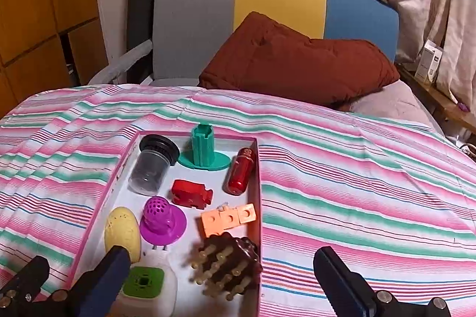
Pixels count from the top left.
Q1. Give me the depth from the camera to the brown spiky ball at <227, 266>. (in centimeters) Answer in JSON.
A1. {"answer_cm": 18.6}

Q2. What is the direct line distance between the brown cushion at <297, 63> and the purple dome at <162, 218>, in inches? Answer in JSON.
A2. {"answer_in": 19.1}

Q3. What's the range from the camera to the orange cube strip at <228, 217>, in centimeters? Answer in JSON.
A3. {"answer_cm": 24.7}

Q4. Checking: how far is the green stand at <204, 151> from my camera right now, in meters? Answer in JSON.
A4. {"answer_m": 0.297}

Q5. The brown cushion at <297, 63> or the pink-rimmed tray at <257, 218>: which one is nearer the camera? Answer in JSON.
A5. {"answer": "pink-rimmed tray"}

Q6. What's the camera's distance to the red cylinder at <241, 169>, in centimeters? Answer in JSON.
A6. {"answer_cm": 28.9}

